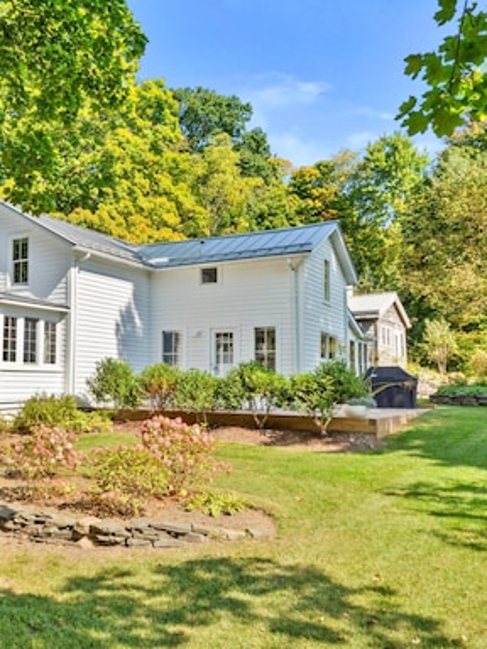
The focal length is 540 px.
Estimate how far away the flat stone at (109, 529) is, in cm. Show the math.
Endpoints: (89, 528), (127, 531)
Actual size ≈ 37.6 cm
Size in the image = √((127 − 89)² + (531 − 528)²) = 38 px
Distance = focal length × actual size ÷ size in the image = 540 × 37.6 ÷ 38 = 534.3 cm
